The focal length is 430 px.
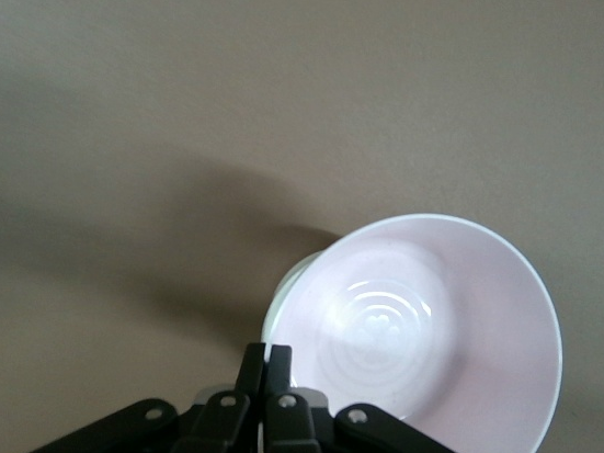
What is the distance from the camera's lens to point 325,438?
10.9 cm

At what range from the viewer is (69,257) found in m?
0.26

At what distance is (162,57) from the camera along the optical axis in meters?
0.25

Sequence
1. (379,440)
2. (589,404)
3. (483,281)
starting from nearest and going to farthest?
(379,440) → (483,281) → (589,404)

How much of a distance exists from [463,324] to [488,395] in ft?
0.10

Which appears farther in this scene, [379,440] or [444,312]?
[444,312]

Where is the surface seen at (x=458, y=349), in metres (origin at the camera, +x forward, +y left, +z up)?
(0.187, -0.069, -0.054)

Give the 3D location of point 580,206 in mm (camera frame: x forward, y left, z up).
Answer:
(327, -213, 15)

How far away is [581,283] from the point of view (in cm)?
34.1

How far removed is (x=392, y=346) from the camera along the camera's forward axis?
19.0cm

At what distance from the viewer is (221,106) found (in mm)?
264

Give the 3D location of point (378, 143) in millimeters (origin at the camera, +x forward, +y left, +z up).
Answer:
(287, -52, 56)

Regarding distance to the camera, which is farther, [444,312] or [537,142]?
[537,142]

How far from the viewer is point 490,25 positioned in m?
0.29

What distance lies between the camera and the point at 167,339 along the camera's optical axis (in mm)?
286

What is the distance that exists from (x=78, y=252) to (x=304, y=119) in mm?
167

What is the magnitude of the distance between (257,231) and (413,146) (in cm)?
12.2

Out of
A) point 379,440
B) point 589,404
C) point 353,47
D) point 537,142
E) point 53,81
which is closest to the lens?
point 379,440

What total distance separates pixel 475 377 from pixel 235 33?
22.8cm

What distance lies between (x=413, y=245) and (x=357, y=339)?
0.05 metres

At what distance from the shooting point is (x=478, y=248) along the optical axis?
161 millimetres

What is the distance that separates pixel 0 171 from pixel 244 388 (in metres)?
0.22

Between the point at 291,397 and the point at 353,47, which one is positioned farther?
the point at 353,47
